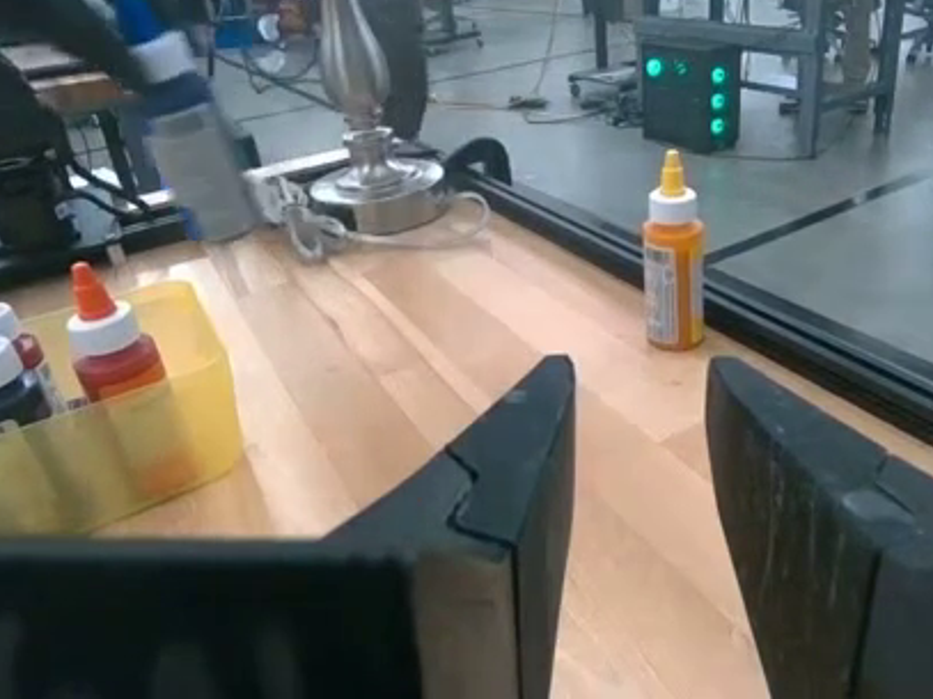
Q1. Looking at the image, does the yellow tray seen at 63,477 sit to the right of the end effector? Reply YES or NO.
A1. NO.

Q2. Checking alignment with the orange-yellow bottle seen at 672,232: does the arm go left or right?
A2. Right.

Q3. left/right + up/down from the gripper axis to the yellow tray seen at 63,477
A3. Left 23.2 cm; down 13.9 cm.

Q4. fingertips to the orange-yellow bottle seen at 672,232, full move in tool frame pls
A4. Right 5.4 cm; down 6.6 cm; forward 31.5 cm.

